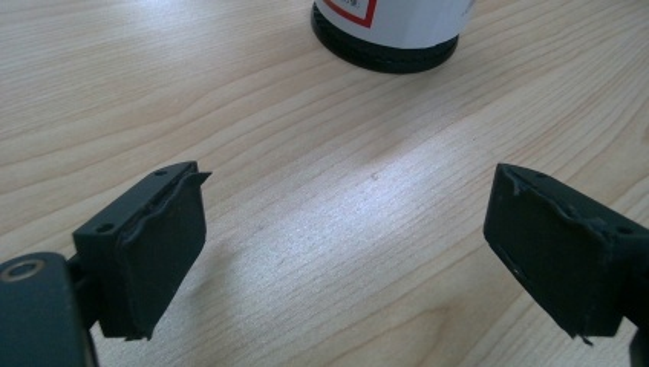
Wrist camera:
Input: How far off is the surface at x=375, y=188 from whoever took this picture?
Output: about 5.3 in
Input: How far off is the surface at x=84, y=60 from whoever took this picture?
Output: about 6.1 in
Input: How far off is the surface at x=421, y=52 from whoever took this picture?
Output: about 6.5 in
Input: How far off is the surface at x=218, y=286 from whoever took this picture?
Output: about 4.3 in
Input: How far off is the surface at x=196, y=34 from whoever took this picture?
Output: about 6.8 in
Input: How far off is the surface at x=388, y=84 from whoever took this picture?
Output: about 6.5 in
